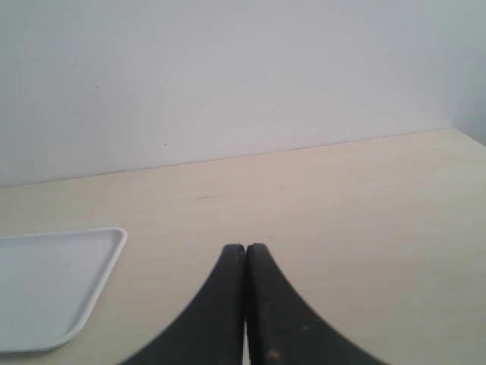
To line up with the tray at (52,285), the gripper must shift left.
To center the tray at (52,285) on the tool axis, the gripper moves 0.218 m to the left and 0.207 m down.
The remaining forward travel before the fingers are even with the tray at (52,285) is 0.266 m.
